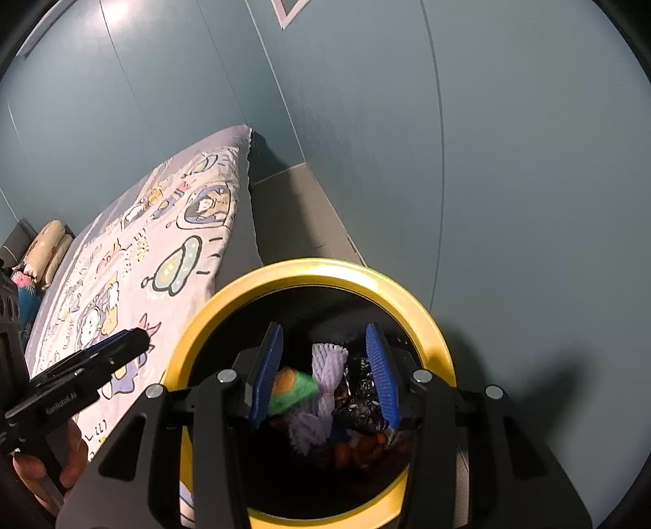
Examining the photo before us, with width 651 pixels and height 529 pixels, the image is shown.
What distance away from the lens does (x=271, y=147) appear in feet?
4.99

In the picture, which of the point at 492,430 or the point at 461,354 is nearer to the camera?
the point at 492,430

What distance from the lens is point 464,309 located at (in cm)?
29.5

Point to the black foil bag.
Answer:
(361, 390)

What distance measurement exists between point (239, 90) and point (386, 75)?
141.0cm

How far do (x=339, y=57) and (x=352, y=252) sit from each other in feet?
2.49

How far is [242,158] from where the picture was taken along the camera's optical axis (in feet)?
3.29

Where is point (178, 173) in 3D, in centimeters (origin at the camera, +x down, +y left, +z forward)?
(-38.1, 61.6, 87.3)

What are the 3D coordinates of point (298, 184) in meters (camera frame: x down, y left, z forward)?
(-0.497, 0.164, 1.497)

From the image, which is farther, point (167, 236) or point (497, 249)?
point (167, 236)

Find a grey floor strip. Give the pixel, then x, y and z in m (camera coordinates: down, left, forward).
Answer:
(296, 212), at (-0.277, 0.148, 1.302)

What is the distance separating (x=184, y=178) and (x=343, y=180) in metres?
0.59

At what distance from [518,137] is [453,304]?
26.0 centimetres

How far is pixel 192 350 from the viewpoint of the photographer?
23.0cm

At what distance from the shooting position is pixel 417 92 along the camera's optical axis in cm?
19.6

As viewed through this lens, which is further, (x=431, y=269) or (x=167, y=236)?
(x=167, y=236)

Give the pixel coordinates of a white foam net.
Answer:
(327,366)

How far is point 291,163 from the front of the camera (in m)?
1.64

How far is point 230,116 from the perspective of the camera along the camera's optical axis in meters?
1.29

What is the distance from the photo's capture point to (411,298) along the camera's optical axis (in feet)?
0.65
